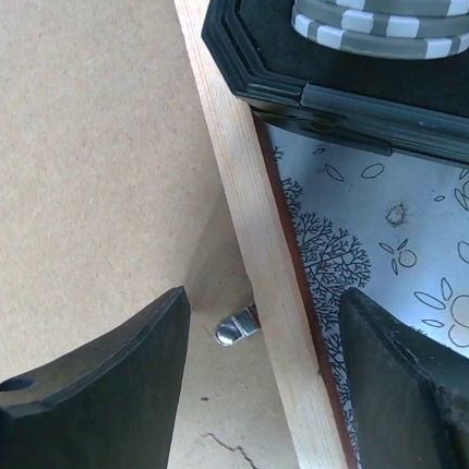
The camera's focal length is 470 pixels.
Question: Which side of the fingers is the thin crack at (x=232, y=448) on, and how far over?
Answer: About 0.4in left, I think.

